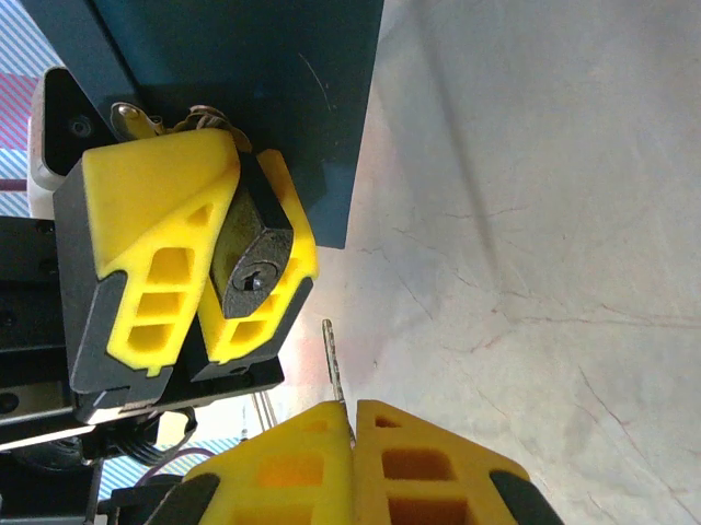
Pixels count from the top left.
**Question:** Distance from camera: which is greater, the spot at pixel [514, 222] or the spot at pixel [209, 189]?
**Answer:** the spot at pixel [514, 222]

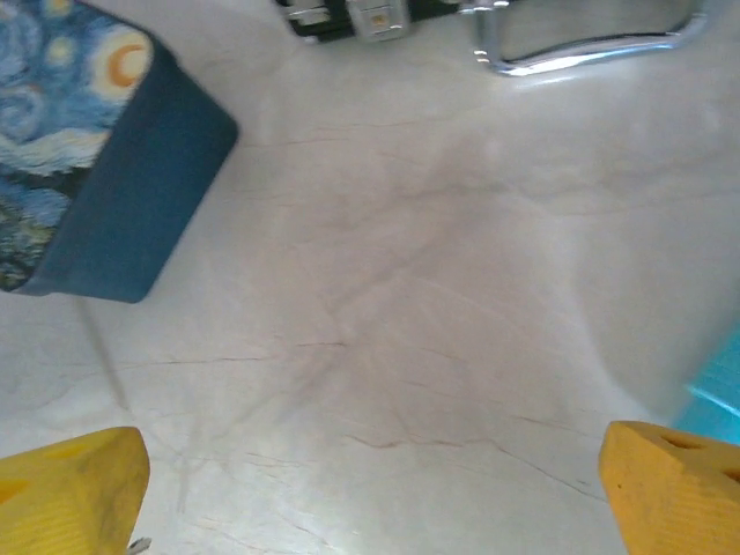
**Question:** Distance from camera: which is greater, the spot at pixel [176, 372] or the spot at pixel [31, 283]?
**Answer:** the spot at pixel [176, 372]

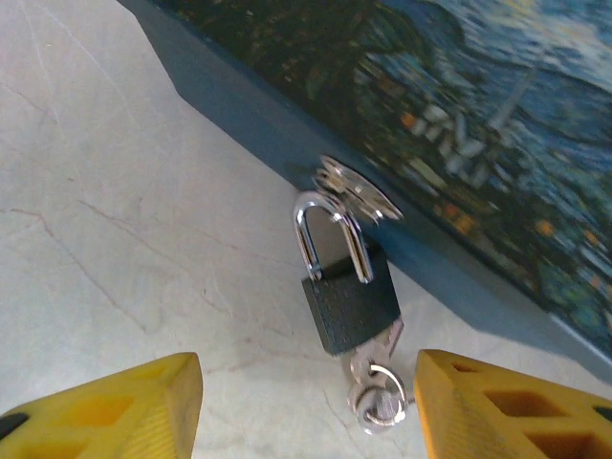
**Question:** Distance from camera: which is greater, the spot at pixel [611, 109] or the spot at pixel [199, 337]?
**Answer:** the spot at pixel [199, 337]

